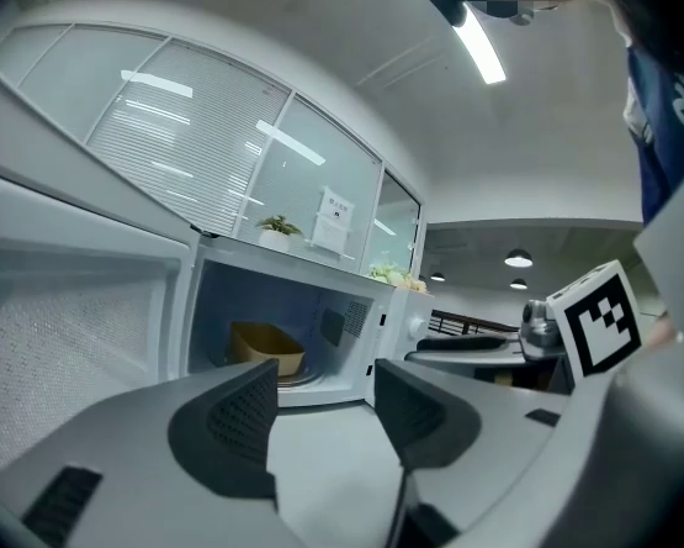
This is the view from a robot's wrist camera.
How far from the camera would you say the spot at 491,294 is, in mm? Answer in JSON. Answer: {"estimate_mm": 3914}
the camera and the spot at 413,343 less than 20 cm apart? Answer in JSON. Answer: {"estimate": false}
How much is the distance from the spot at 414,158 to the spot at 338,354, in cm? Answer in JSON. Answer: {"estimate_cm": 271.8}
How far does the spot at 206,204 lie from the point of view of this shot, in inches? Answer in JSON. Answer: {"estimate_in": 33.8}
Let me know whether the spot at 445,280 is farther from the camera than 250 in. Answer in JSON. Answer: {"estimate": false}
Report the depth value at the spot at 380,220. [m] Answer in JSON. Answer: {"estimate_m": 1.923}
